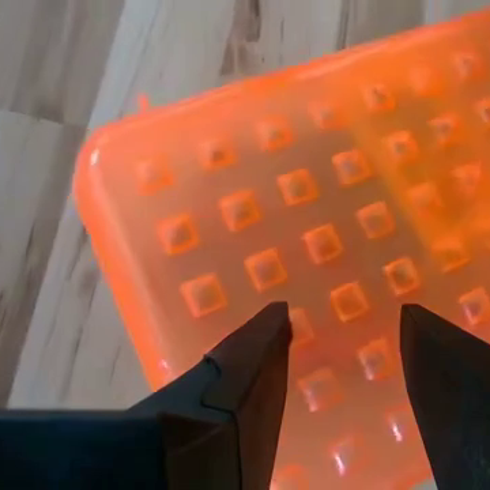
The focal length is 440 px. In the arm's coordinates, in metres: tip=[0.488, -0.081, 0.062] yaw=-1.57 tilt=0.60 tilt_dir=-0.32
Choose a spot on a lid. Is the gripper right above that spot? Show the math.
Lid: pixel (418, 204)
Spot straight below the gripper: (339, 328)
Gap right in the picture ≈ 0.024 m
Gap up in the picture ≈ 0.036 m
Picture right, in the arm's axes = (cos(yaw), sin(yaw)) = (cos(-1.57), sin(-1.57)) = (0.001, -1.000)
Picture up, in the arm's axes = (-sin(yaw), cos(yaw)) = (1.000, 0.001)
Move = gap right * picture right + gap up * picture up = 0.024 * (0.001, -1.000) + 0.036 * (1.000, 0.001) = (0.036, -0.024) m
Target = tip + move = (0.488, -0.081) + (0.036, -0.024) = (0.524, -0.105) m
Length of the move = sqrt(0.036^2 + (-0.024)^2) = 0.043 m
Lined up (within 0.02 m)? 0.043 >= 0.02, so no
